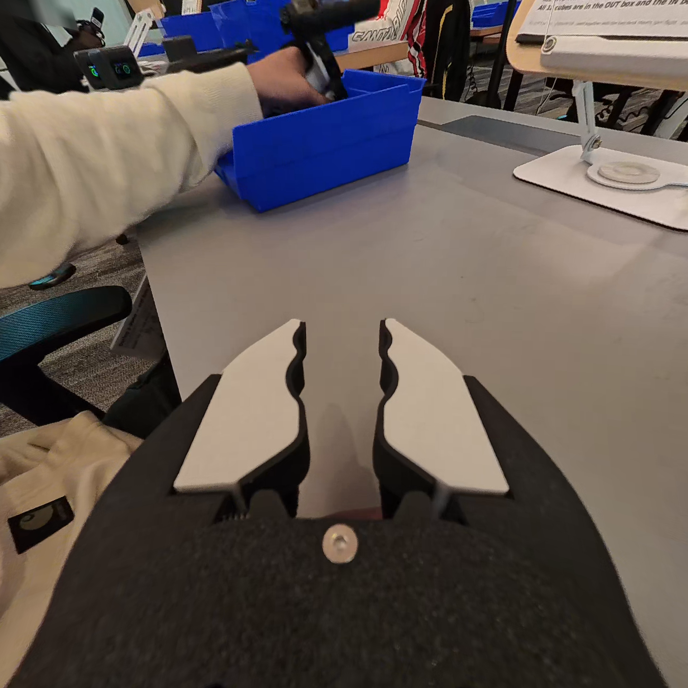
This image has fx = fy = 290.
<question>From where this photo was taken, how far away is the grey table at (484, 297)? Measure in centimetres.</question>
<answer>25.8 cm.</answer>
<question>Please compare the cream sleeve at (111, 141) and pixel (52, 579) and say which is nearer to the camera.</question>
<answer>Pixel (52, 579).</answer>
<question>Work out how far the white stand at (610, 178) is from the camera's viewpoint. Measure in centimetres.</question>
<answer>36.1 cm.</answer>
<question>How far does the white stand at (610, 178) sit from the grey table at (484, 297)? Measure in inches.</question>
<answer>11.2 in.</answer>
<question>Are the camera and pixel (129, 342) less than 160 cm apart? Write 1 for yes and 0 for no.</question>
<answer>1</answer>
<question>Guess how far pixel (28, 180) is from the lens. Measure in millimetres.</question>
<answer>290 mm.</answer>
